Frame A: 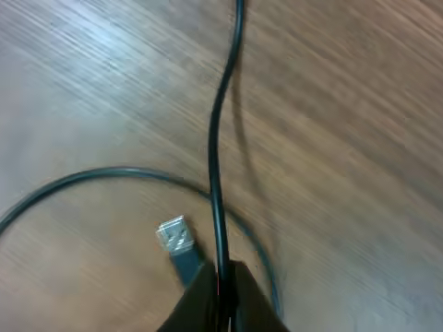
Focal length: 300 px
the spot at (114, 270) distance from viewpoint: 14 centimeters
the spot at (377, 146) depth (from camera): 13 centimeters
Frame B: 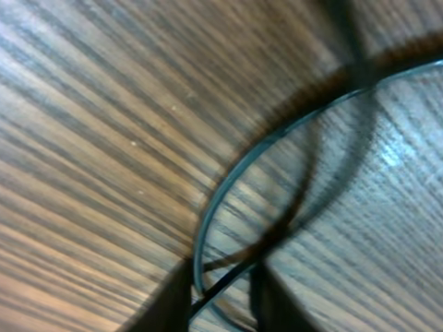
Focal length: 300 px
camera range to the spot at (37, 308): 12 centimeters
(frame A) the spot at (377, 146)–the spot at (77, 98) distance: 13 centimeters
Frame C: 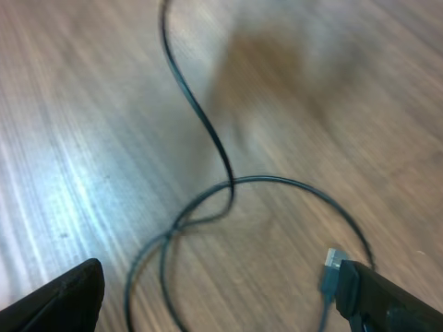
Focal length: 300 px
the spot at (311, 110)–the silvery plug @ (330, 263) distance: 11 centimeters
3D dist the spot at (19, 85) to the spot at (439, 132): 37 centimeters
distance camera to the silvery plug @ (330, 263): 20 centimeters
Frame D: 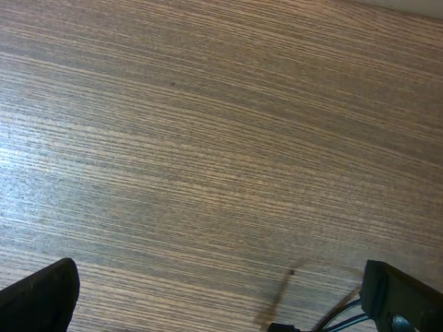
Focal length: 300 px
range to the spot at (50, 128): 21 centimeters
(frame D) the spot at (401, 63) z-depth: 23 centimeters
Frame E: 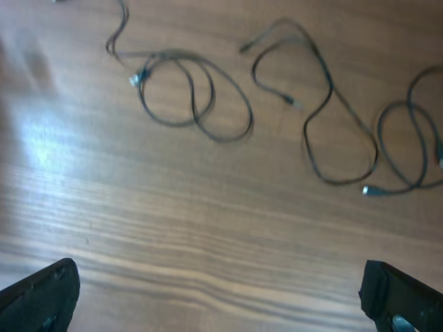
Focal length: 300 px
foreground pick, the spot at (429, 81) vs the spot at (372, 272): The spot at (372, 272)
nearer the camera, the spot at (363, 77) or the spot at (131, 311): The spot at (131, 311)
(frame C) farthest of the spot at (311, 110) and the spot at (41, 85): The spot at (41, 85)
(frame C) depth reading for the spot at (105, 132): 27 centimeters
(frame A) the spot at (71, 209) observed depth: 13 centimeters
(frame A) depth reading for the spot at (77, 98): 13 centimeters
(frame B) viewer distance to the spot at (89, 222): 9 centimeters
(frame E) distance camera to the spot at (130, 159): 45 centimeters
